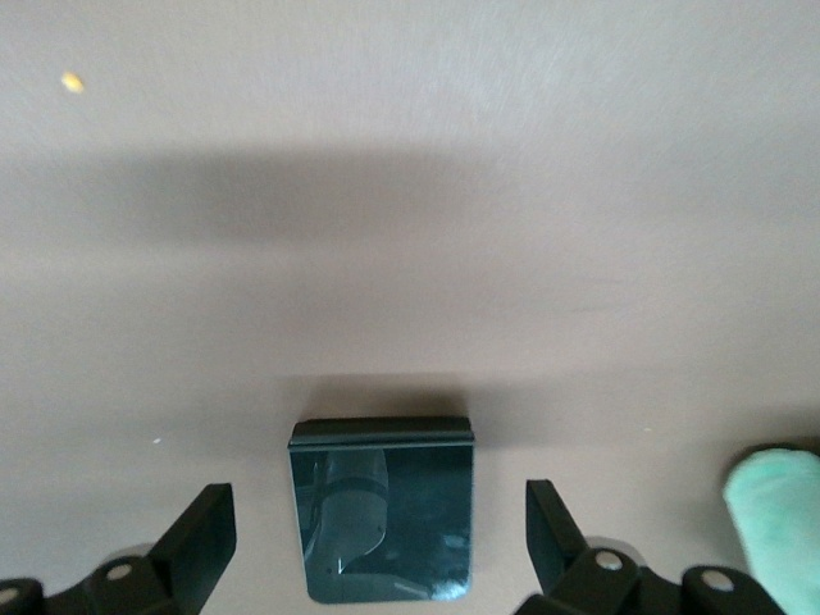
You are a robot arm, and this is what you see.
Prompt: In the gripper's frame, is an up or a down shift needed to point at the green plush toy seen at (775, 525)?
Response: down

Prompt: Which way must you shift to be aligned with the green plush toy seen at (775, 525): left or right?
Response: right

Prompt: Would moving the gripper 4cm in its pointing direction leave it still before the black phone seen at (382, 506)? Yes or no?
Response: no

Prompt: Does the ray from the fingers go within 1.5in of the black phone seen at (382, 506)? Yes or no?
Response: yes

